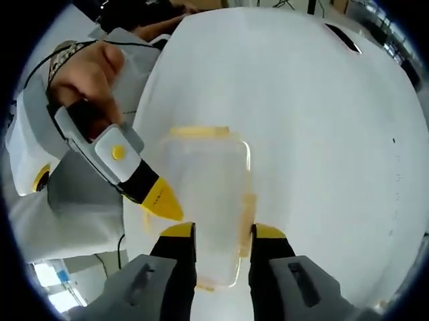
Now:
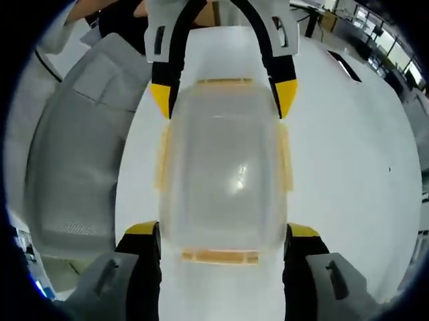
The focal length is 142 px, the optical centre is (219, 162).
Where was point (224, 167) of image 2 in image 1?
[211, 117]
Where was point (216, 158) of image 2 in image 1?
[206, 111]
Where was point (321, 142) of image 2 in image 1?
[306, 97]
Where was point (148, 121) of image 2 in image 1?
[155, 91]
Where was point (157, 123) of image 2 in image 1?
[162, 91]
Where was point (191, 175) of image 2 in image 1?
[186, 126]
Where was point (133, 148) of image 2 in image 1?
[143, 113]
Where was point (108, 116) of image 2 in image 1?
[123, 91]
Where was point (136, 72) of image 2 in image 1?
[144, 55]
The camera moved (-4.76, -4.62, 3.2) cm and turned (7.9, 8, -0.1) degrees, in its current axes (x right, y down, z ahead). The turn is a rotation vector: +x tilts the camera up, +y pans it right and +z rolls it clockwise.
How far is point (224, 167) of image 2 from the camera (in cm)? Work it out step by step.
In image 1: (211, 117)
Lens distortion: small
Corrected for the turn = (211, 117) rotated by (-7.9, -8, 0.1) degrees = (191, 137)
Shift in x = 191 − 224 = -33 px
Pixels from centre = 191 − 219 = -28 px
Depth = (focal length × move right − pixels from centre × move ahead) / shift = (142 × (-4.76) − (-28) × 3.2) / (-33) = (-675.92 − (-89.6)) / (-33) = -586.32 / (-33) = 17.8 cm
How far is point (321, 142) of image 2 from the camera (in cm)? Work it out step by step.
In image 1: (306, 97)
Lens distortion: too large to triangulate
Depth ≈ 18.4 cm
